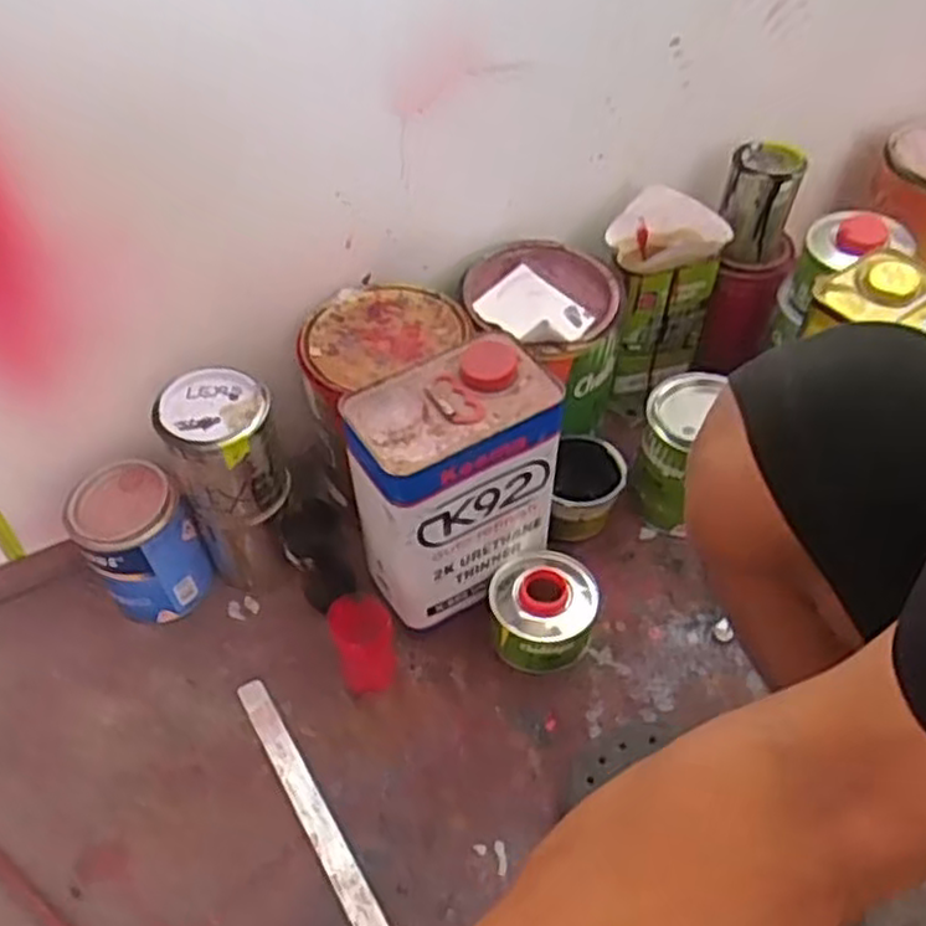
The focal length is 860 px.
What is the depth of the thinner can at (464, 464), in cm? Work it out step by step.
Edge pixels: (447, 351), (447, 620)
Real size ≈ 24.2 cm
Apparent size = 620 − 351 = 269 px
Distance = focal length × real size / apparent size = 860 × 24.2 / 269 = 77.4 cm
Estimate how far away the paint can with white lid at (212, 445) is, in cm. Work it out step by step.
Edge pixels: (223, 367), (223, 516)
Real size ≈ 13.7 cm
Apparent size = 516 − 367 = 149 px
Distance = focal length × real size / apparent size = 860 × 13.7 / 149 = 79.1 cm
